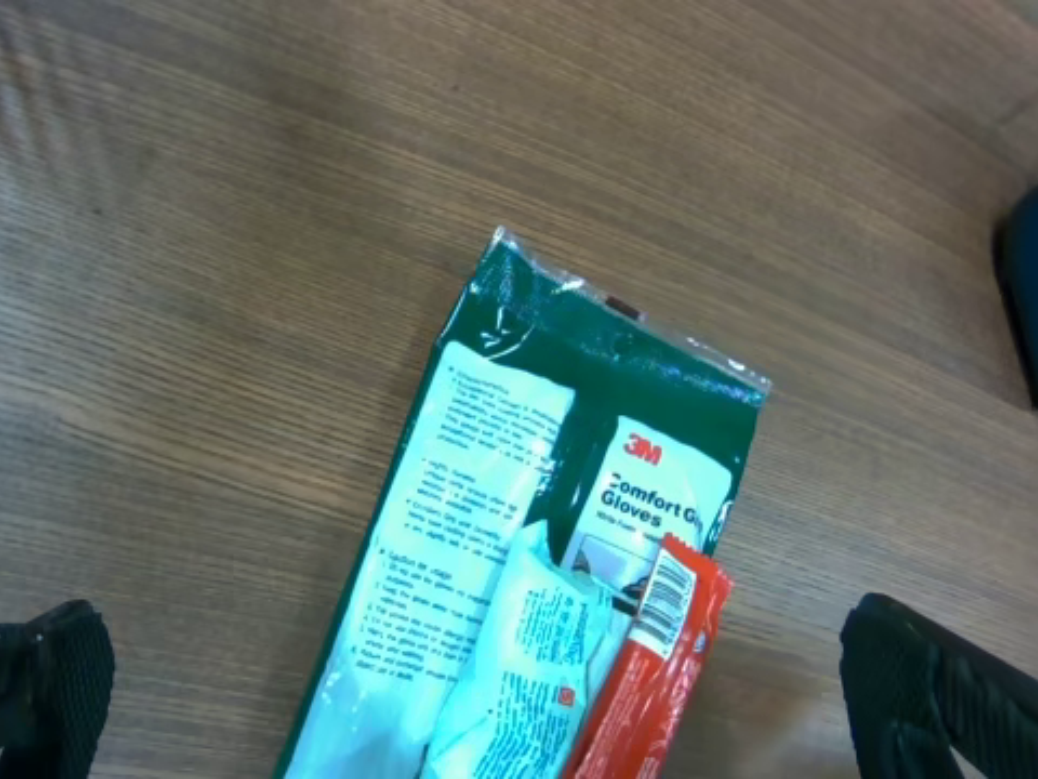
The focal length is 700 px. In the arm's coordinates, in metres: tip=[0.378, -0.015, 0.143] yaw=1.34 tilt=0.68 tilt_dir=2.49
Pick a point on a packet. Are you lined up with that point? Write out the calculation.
Packet: pixel (578, 425)
Going straight down, the gripper lands at: (329, 556)
Error right in the picture ≈ 0.088 m
Error up in the picture ≈ 0.047 m
Picture right, in the arm's axes = (cos(yaw), sin(yaw)) = (cos(1.34), sin(1.34)) = (0.229, 0.973)
Picture up, in the arm's axes = (-sin(yaw), cos(yaw)) = (-0.973, 0.229)
Move = error right · picture right + error up · picture up = 0.088 · (0.229, 0.973) + 0.047 · (-0.973, 0.229) = (-0.026, 0.096) m
New position = tip + move = (0.378, -0.015) + (-0.026, 0.096) = (0.352, 0.081) m
Distance to move = √((-0.026)² + 0.096²) = 0.099 m
Lined up (within 0.02 m)? 0.099 ≥ 0.02, so no
